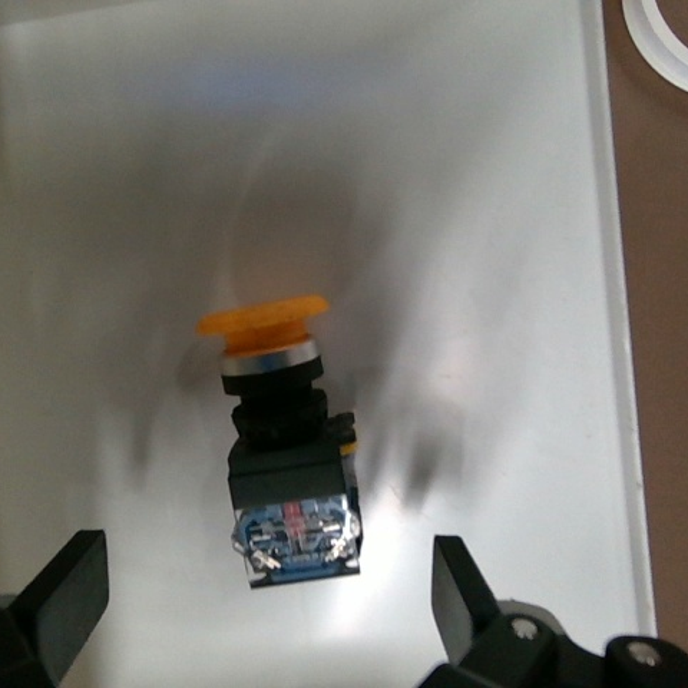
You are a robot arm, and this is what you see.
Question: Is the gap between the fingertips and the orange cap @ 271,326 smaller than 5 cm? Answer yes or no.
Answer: no

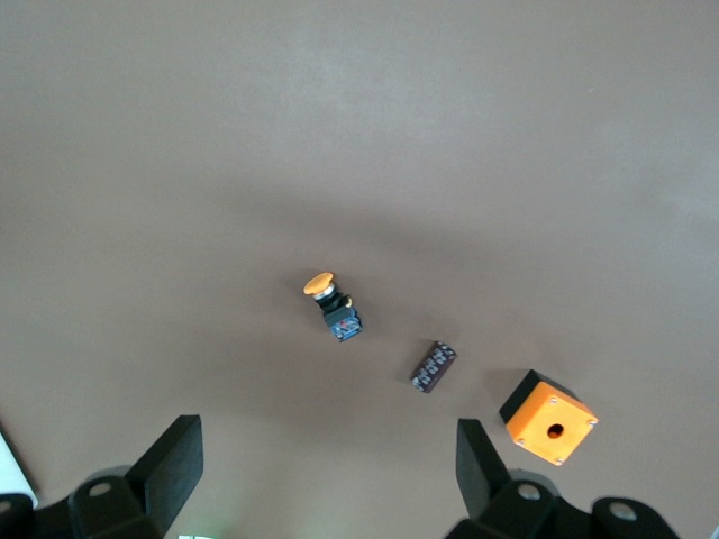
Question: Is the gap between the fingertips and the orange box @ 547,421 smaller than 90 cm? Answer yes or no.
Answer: yes

